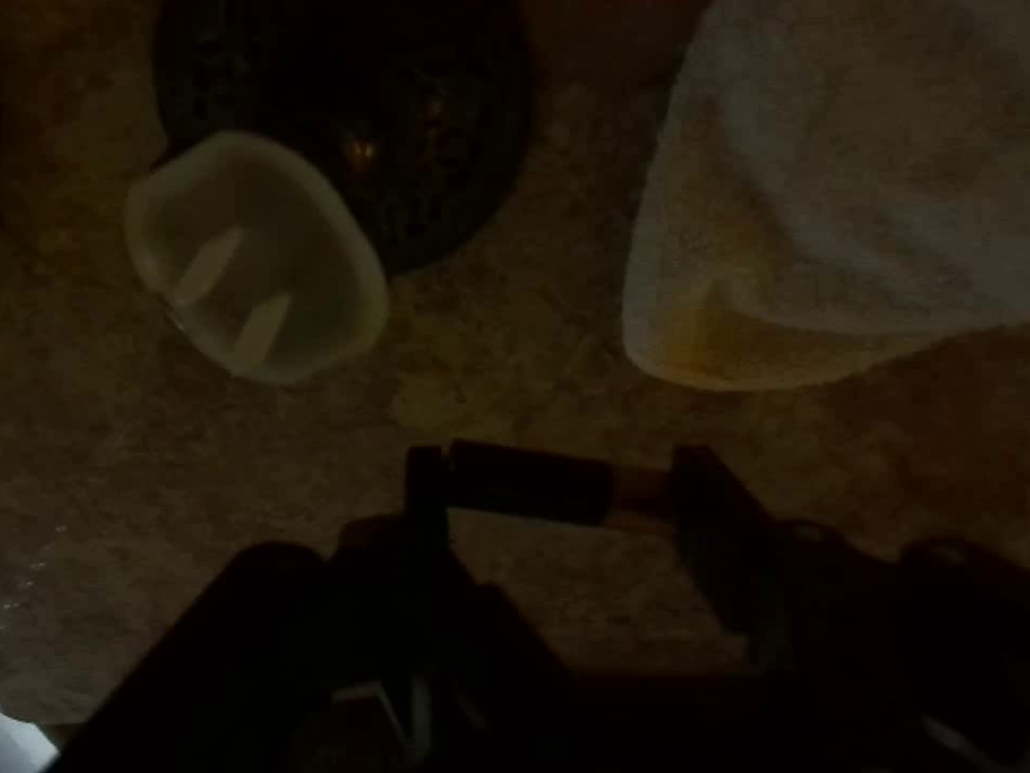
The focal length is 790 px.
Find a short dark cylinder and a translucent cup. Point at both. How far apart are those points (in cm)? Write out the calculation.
Short dark cylinder: at (528, 483), depth ≈ 16.3 cm
Translucent cup: at (254, 257), depth ≈ 12.1 cm
Offset in the image plane ≈ 6.2 cm
Depth offset = 16.3 − 12.1 = 4.2 cm
Distance = √(offset in the image plane² + depth offset²) = √(6.2² + 4.2²) = 7.5 cm
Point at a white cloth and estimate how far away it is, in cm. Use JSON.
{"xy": [866, 192], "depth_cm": 17.9}
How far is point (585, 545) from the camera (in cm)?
28.0
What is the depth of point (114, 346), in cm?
24.4
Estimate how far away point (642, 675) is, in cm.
31.9
